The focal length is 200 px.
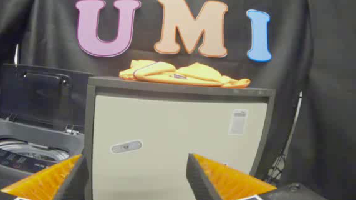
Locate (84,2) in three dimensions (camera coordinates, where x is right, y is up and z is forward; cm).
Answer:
(-42.2, 51.1, 76.1)

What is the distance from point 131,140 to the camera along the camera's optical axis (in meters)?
0.364

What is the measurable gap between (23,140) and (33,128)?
0.075m

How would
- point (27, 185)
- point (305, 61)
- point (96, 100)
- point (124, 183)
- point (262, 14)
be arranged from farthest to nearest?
point (305, 61) > point (262, 14) > point (124, 183) > point (96, 100) > point (27, 185)

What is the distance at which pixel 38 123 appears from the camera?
1.919 ft

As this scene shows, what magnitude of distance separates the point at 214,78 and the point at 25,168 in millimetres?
485

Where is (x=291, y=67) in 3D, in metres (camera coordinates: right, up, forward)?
(0.642, 0.178, 1.007)

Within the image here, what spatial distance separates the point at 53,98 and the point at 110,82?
0.377 meters

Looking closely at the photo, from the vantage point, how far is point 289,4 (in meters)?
0.953

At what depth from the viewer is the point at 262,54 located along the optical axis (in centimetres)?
96.0

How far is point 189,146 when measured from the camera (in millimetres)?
395

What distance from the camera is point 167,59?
875mm

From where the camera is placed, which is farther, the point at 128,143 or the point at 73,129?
the point at 73,129

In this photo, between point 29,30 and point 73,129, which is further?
point 29,30

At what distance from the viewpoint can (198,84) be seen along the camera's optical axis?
1.268 feet

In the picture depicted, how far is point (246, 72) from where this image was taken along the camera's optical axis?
96.5 centimetres

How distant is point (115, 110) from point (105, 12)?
2.220ft
